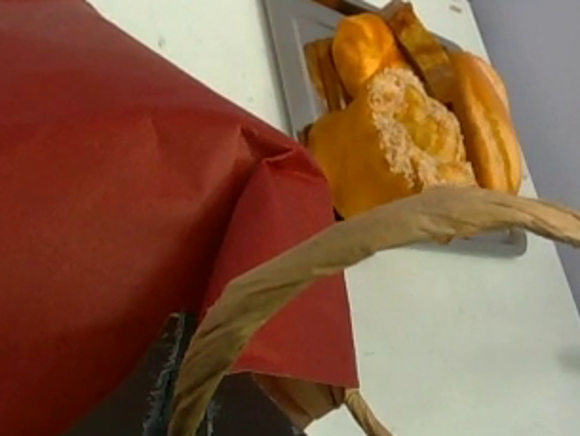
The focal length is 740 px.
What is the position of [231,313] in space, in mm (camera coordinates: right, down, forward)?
(-7, 11, 84)

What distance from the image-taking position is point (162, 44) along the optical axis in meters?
0.531

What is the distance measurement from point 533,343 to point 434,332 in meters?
0.172

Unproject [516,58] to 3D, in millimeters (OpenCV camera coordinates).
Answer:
(295, -210, 981)

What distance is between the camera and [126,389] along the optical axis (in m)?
0.103

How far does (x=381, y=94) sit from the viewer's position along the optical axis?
561 millimetres

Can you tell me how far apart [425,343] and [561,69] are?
481 millimetres

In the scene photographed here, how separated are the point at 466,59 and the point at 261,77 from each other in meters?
0.204

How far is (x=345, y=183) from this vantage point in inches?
22.59

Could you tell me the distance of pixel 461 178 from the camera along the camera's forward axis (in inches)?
23.19

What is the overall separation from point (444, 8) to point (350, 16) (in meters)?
0.227

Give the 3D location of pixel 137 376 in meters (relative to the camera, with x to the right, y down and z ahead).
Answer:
(-0.023, 0.023, 0.109)

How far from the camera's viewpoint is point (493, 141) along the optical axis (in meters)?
0.639

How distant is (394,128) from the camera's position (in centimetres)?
55.4

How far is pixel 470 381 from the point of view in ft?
2.164

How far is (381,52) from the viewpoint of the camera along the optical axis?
677 mm

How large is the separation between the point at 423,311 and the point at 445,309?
3.6 cm
